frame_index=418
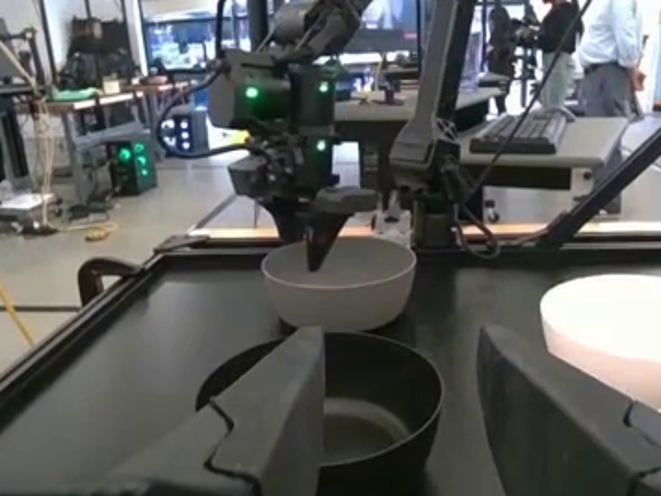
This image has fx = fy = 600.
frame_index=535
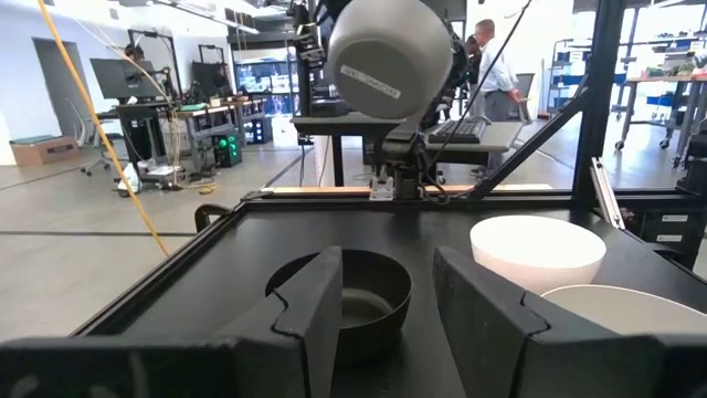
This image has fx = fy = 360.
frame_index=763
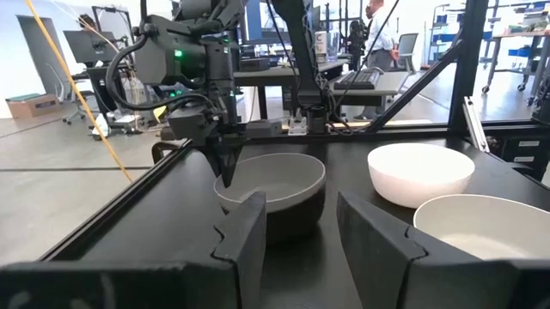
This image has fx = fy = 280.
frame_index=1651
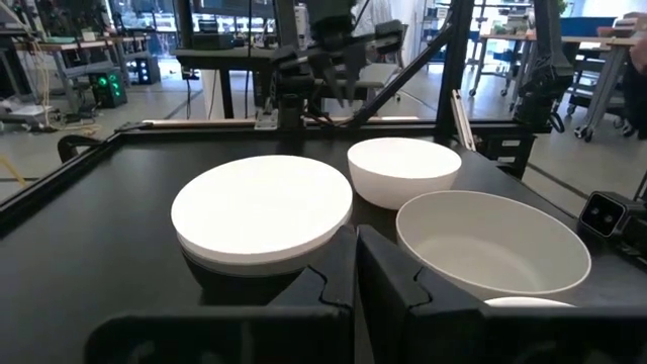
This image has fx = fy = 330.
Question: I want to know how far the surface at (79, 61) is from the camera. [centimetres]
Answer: Approximately 436.1 centimeters

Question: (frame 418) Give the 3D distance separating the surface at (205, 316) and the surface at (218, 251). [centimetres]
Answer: Approximately 19.5 centimeters

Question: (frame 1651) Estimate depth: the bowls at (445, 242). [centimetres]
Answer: Approximately 36.8 centimeters

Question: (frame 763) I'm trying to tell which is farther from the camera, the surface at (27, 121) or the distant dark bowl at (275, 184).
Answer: The surface at (27, 121)

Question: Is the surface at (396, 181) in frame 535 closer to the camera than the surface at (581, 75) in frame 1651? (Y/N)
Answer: Y

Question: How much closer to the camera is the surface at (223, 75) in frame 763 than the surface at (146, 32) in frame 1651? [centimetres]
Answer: 436.1 centimeters

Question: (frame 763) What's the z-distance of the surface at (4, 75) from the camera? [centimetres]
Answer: Approximately 493.7 centimeters

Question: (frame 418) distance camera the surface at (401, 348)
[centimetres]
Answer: Approximately 44.3 centimeters

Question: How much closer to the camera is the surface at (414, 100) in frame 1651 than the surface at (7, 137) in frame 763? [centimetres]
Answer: 106.5 centimeters

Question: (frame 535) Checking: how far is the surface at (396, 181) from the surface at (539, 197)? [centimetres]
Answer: Approximately 30.8 centimeters

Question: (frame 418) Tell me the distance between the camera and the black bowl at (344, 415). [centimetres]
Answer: Approximately 45.5 centimeters

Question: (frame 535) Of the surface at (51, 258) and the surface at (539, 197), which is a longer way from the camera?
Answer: The surface at (51, 258)

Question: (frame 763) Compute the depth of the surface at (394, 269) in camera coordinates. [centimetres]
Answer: Approximately 6.5 centimeters

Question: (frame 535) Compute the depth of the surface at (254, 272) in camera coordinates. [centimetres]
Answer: Approximately 54.0 centimeters

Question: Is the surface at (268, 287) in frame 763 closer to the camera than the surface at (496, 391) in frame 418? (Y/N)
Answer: N

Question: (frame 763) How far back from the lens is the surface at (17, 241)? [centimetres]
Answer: Approximately 199.0 centimeters

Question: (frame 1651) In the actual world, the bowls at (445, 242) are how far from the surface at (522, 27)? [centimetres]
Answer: Approximately 487.7 centimeters

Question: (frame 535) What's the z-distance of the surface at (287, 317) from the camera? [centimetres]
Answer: Approximately 6.4 centimeters

